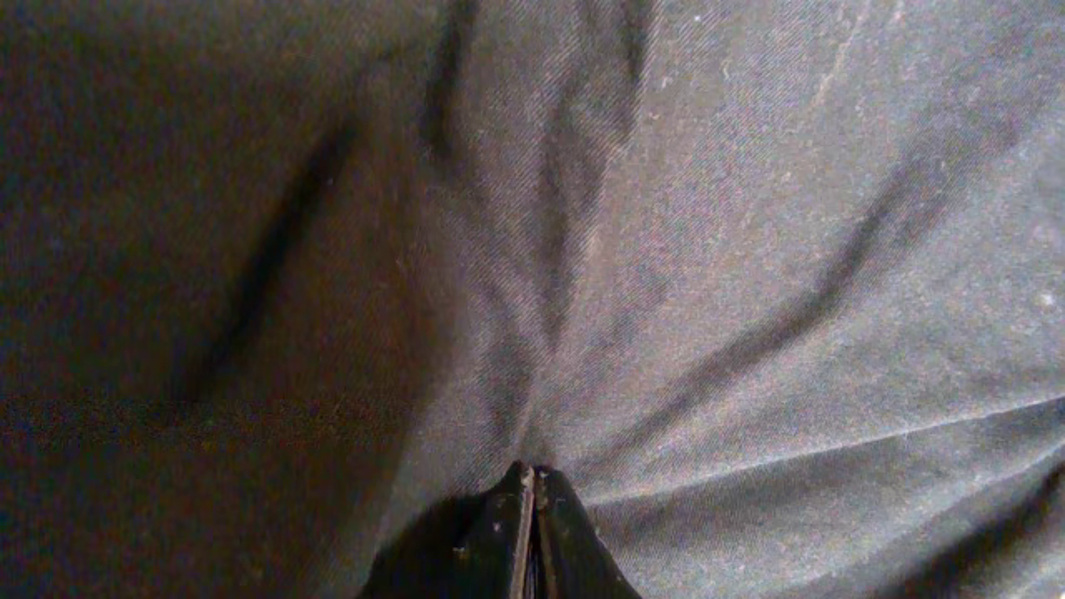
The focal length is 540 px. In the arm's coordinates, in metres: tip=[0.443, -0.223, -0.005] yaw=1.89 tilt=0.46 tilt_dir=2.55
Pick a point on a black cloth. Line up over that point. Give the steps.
Black cloth: pixel (629, 242)
Spot straight below the gripper: (508, 463)
Offset right in the picture: about 0.024 m
Offset up in the picture: about 0.044 m
Picture right, in the arm's axes = (cos(yaw), sin(yaw)) = (cos(1.89), sin(1.89)) = (-0.314, 0.949)
Picture up, in the arm's axes = (-sin(yaw), cos(yaw)) = (-0.949, -0.314)
Move = offset right * picture right + offset up * picture up = 0.024 * (-0.314, 0.949) + 0.044 * (-0.949, -0.314) = (-0.049, 0.009) m
Target = tip + move = (0.443, -0.223) + (-0.049, 0.009) = (0.394, -0.214) m
Length of the move = sqrt((-0.049)^2 + 0.009^2) = 0.050 m
Lined up already (within 0.02 m)? 0.050 >= 0.02, so no
